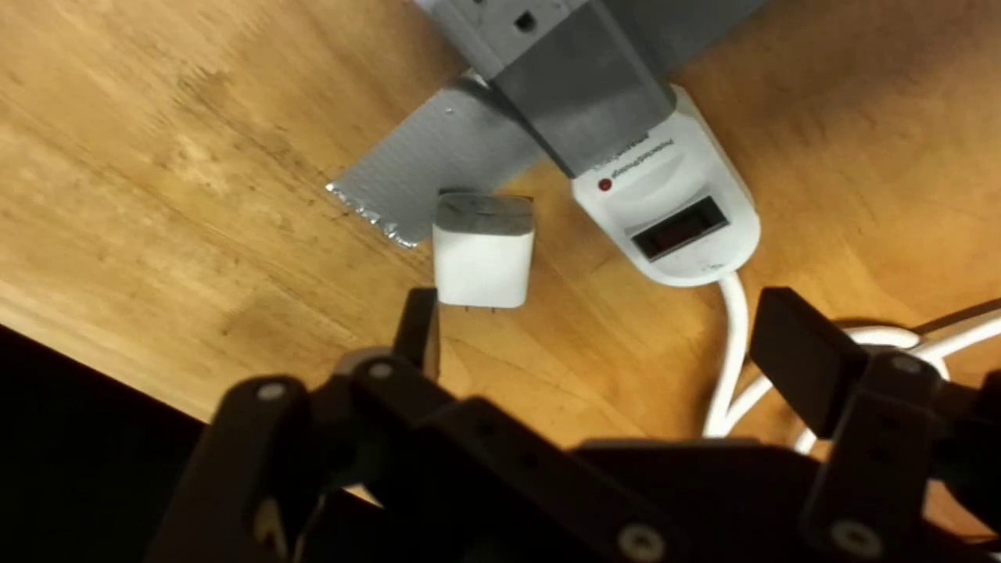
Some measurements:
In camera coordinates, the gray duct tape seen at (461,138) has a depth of 0.236 meters.
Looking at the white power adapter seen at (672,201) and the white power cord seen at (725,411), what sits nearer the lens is the white power adapter.
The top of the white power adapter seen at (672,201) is 0.036 meters above the work surface.
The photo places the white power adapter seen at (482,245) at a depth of 0.238 meters.
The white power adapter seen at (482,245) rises 0.030 meters from the work surface.
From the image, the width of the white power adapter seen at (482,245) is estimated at 0.041 meters.
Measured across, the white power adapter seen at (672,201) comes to 0.052 meters.
